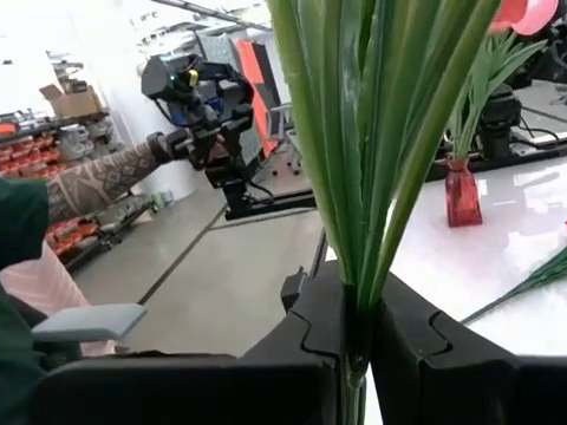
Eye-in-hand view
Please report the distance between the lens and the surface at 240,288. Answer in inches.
Around 94.0 in.
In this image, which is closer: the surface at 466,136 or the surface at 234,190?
The surface at 466,136.
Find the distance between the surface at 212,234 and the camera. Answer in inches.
Around 139.1 in.
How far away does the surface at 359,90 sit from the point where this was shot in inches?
Around 3.1 in.
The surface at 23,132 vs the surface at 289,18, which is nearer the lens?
The surface at 289,18.
